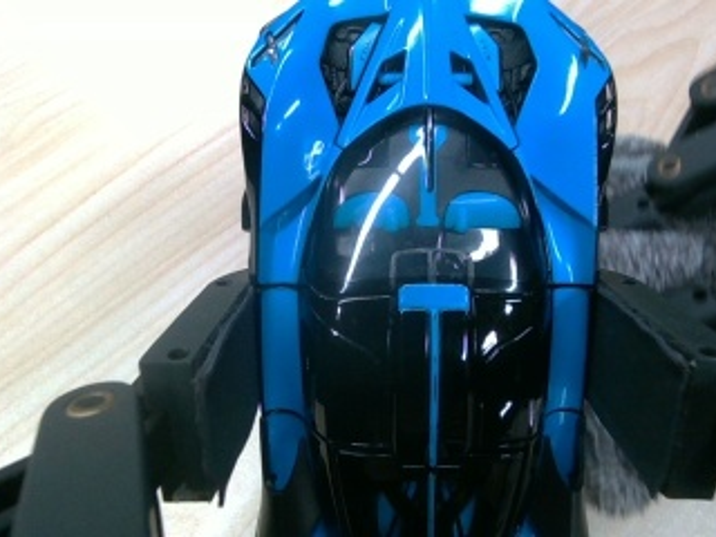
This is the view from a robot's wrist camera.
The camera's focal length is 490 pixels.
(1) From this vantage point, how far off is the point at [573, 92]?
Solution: Approx. 0.080m
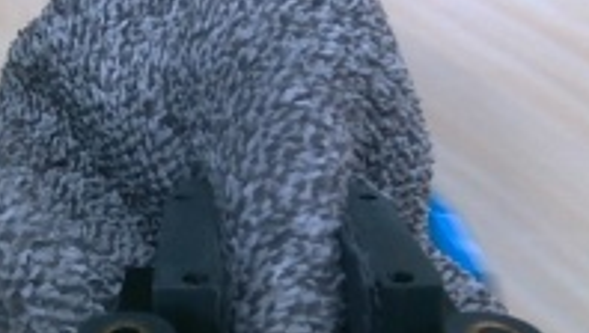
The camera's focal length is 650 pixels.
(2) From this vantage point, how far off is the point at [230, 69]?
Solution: Approx. 0.090m
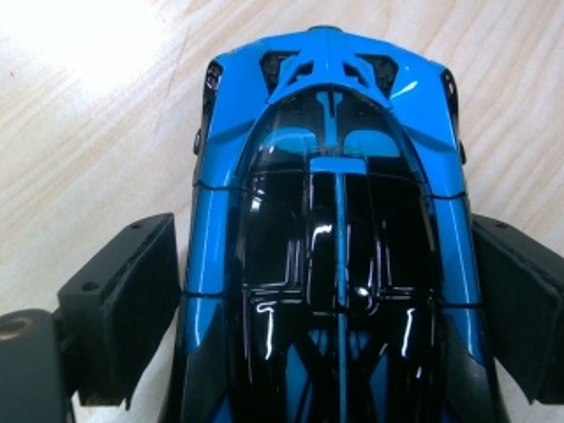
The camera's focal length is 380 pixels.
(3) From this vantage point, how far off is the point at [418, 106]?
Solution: Approx. 0.084m
